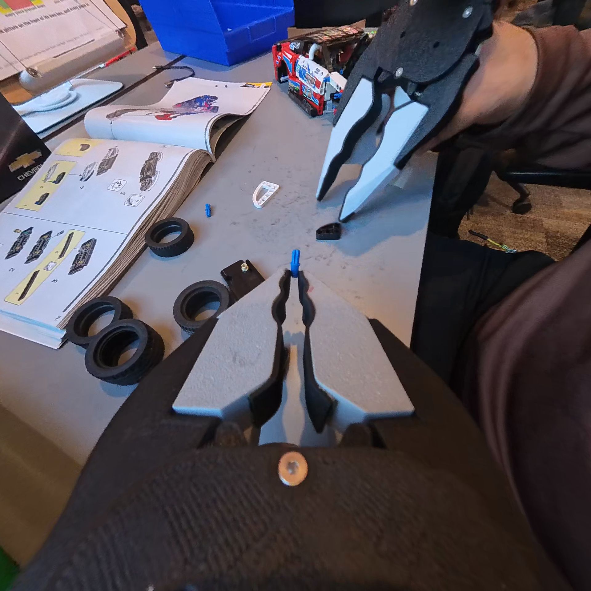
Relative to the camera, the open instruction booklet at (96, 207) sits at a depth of 0.257 metres.
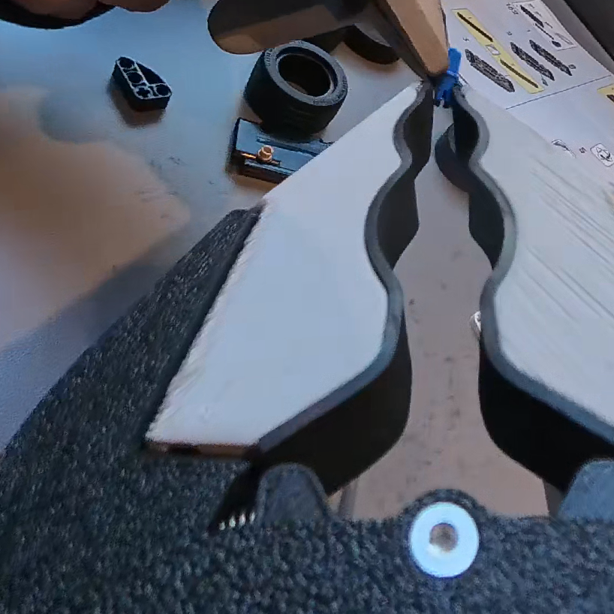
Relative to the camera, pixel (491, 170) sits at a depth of 0.098 metres.
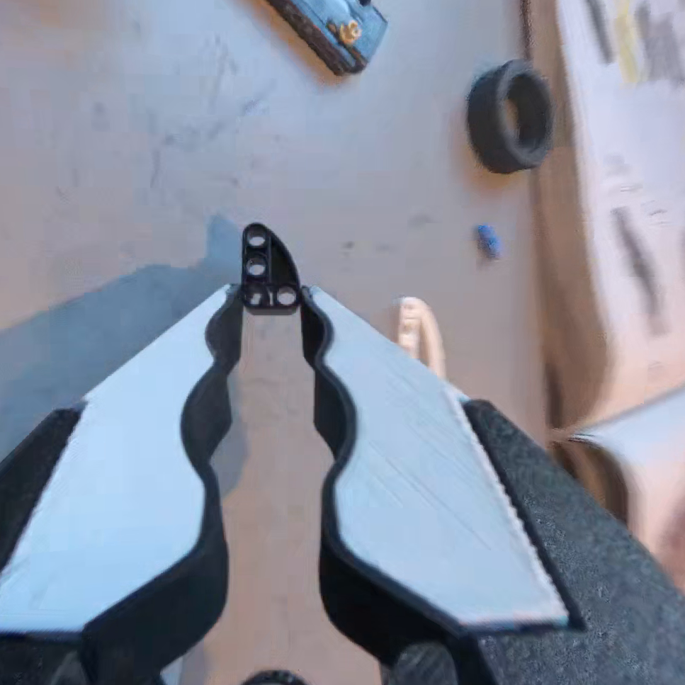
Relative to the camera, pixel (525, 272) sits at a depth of 0.269 metres.
